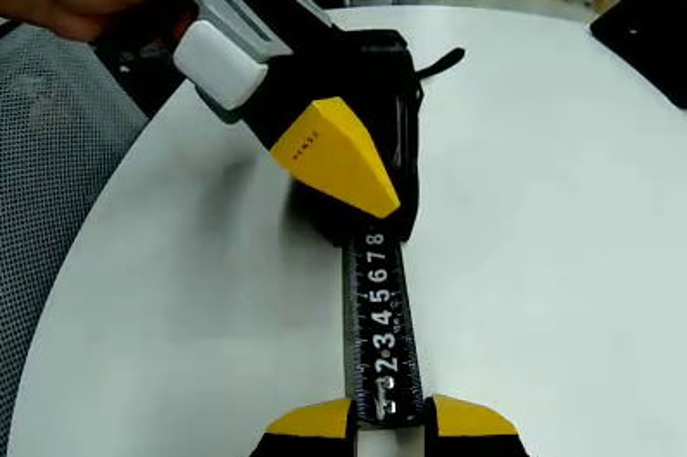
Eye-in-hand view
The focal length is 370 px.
What's the tape measure at [382, 361]'s width? (in millimetres)
Answer: Close to 25 millimeters.
What depth does the camera see the tape measure at [382, 361] at? (in millimetres)
Answer: Roughly 118 millimeters.
